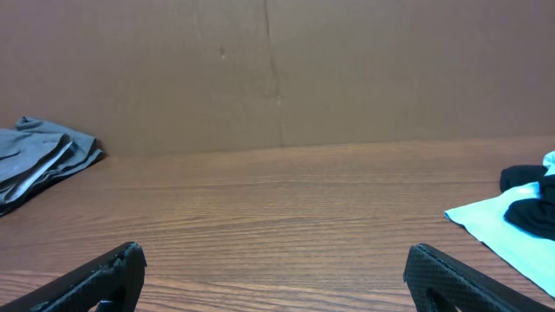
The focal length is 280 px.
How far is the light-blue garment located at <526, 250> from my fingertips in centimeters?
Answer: Something like 34.8 centimeters.
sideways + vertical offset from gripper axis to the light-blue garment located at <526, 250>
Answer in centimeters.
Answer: You'd move 27.1 centimeters right and 14.8 centimeters down.
